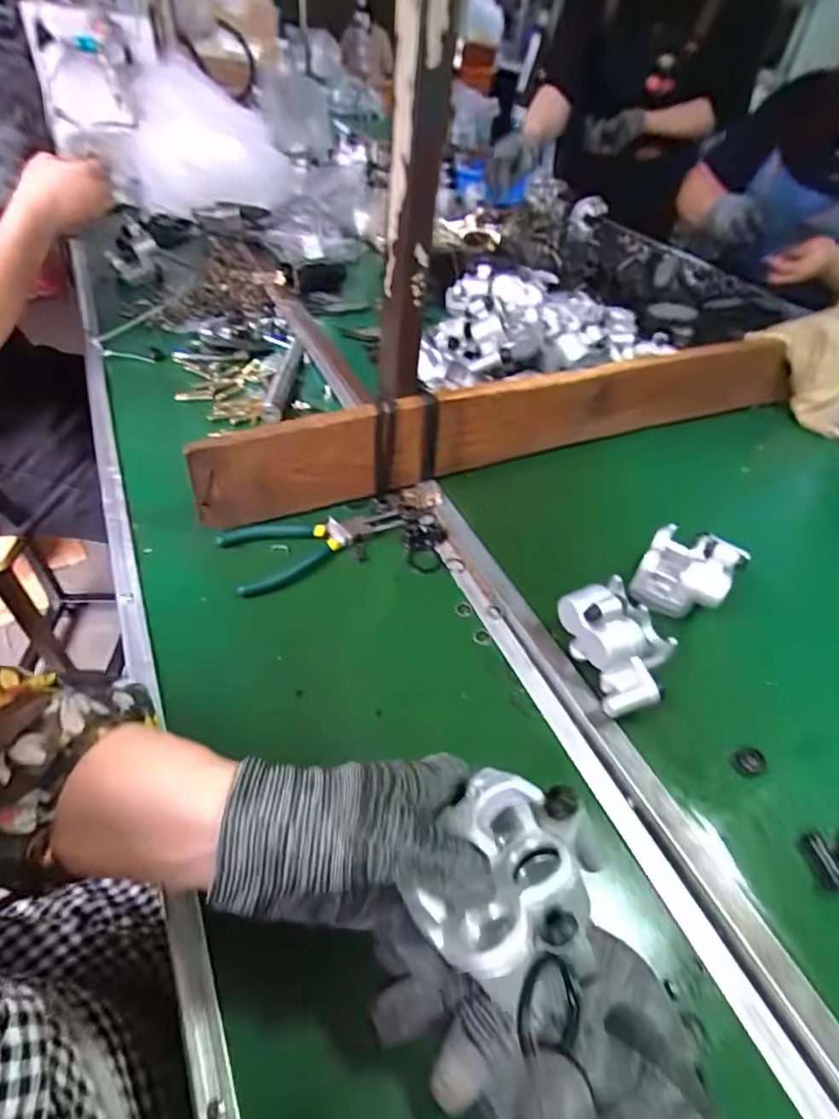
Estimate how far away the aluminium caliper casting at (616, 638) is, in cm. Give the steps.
Opposite edges: (586, 586), (656, 704)
Real size ≈ 10.3 cm
Size in pixels = √((656 - 586)² + (704 - 586)²) = 137 px
Focal length ≈ 560 px
Depth = focal length · real size / size in pixels = 560 · 10.3 / 137 = 42.1 cm
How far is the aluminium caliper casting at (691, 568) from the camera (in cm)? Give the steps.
Opposite edges: (643, 554), (727, 596)
Real size ≈ 8.2 cm
Size in pixels = √((727 - 643)² + (596 - 554)²) = 94 px
Depth = focal length · real size / size in pixels = 560 · 8.2 / 94 = 48.9 cm
